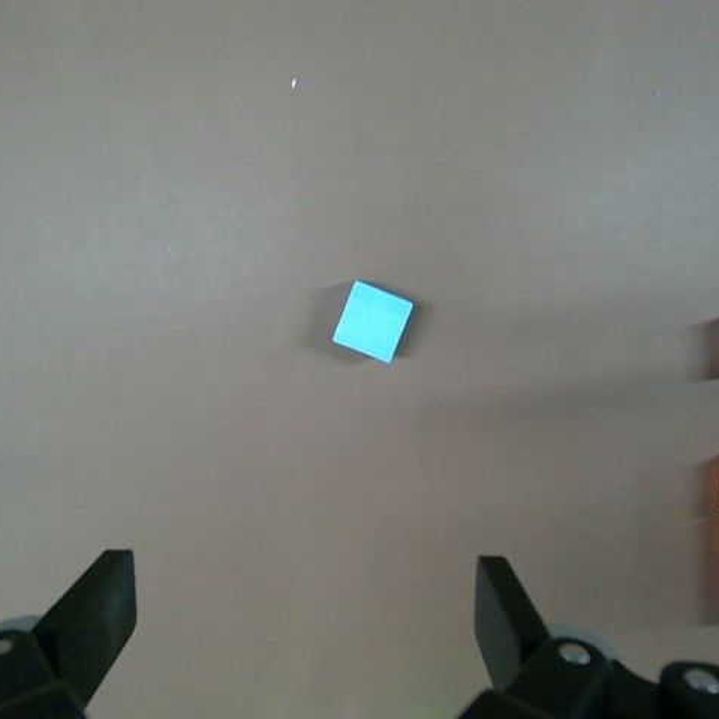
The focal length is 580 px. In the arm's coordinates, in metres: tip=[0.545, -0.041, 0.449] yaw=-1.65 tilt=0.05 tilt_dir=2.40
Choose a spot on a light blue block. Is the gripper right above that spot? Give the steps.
Light blue block: at (373, 321)
Where the gripper would land: (346, 371)
Gap right in the picture: about 0.029 m
Gap up in the picture: about 0.055 m
Picture right, in the arm's axes = (cos(yaw), sin(yaw)) = (cos(-1.65), sin(-1.65)) = (-0.079, -0.997)
Picture up, in the arm's axes = (-sin(yaw), cos(yaw)) = (0.997, -0.079)
Move = gap right * picture right + gap up * picture up = 0.029 * (-0.079, -0.997) + 0.055 * (0.997, -0.079) = (0.053, -0.033) m
Target = tip + move = (0.545, -0.041) + (0.053, -0.033) = (0.598, -0.074) m
Distance to move = sqrt(0.053^2 + (-0.033)^2) = 0.062 m
Lined up (within 0.02 m)? 0.062 >= 0.02, so no
